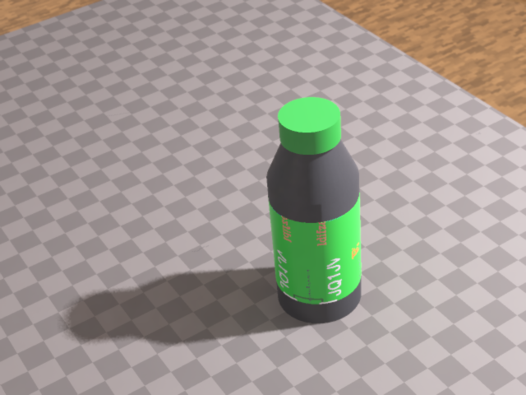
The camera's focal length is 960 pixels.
1. what is distance of the spot at 157,51 to the camera
[metres]
Along the camera's viewing axis, the spot at 157,51 is 0.758 metres out.
2. what is distance of the bottle near 315,214 to the camera
[metres]
Along the camera's viewing axis, the bottle near 315,214 is 0.469 metres out.
3. what is distance of the spot at 241,299 to the camera
[metres]
Along the camera's viewing axis, the spot at 241,299 is 0.536 metres out.
